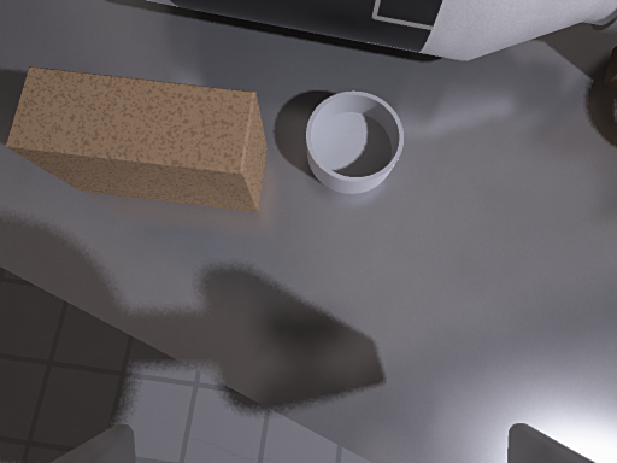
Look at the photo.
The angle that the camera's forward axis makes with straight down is 13 degrees.
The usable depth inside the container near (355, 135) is 13mm.
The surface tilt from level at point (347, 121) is 0 degrees.
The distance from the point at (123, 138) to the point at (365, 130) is 95mm.
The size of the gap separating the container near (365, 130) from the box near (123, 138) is 16mm.
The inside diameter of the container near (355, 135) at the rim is 34mm.
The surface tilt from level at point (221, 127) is 0 degrees.
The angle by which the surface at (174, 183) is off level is 90 degrees.
